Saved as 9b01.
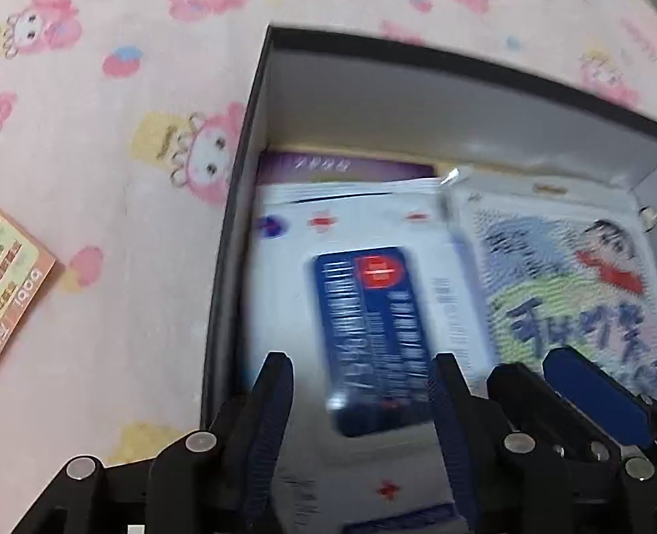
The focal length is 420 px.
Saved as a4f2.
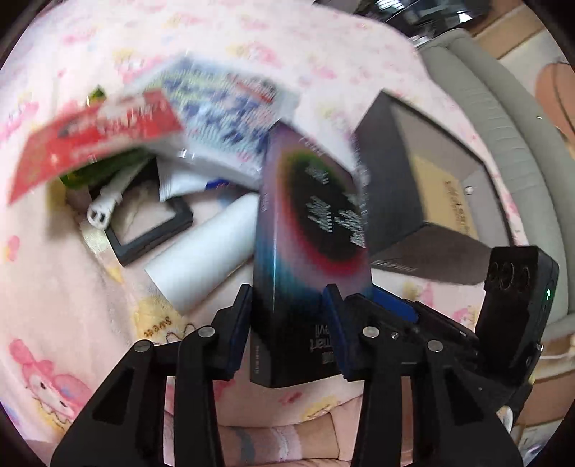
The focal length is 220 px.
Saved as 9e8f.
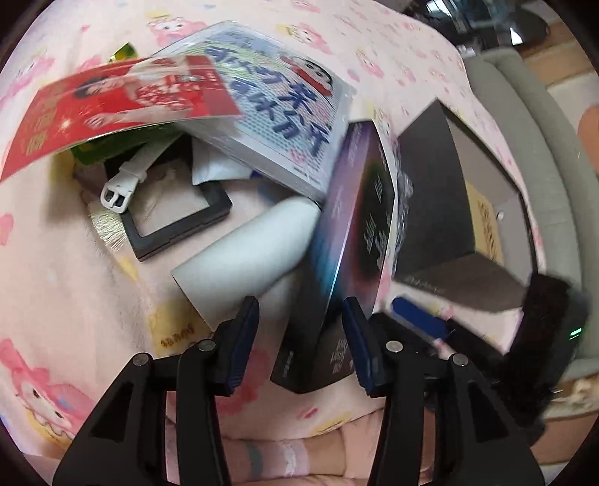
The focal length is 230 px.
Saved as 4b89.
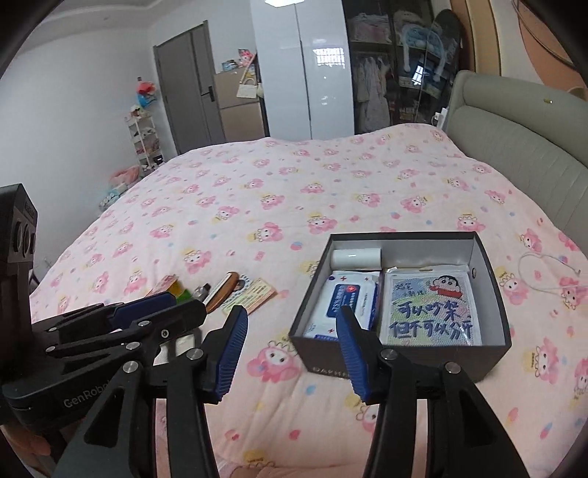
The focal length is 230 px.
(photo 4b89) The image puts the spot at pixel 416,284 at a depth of 35.8 centimetres.
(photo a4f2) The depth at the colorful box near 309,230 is 14.3 centimetres.
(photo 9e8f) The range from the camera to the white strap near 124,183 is 9.8 centimetres.
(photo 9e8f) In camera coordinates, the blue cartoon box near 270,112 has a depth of 12.8 centimetres.
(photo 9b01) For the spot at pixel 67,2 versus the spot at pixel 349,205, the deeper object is the spot at pixel 67,2.
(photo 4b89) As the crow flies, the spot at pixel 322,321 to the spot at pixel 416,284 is 18.5 centimetres.
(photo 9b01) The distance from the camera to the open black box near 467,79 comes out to 19.9 centimetres.
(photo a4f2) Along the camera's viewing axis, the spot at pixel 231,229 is 14.9 centimetres out.
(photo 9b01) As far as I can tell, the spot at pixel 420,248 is 18.1 centimetres from the camera.
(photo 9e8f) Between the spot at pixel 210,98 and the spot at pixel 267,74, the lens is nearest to the spot at pixel 210,98.
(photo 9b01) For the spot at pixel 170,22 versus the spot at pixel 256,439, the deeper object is the spot at pixel 170,22.
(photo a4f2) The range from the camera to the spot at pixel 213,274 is 13.8 centimetres.
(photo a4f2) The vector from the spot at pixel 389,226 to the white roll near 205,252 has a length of 17.2 centimetres.
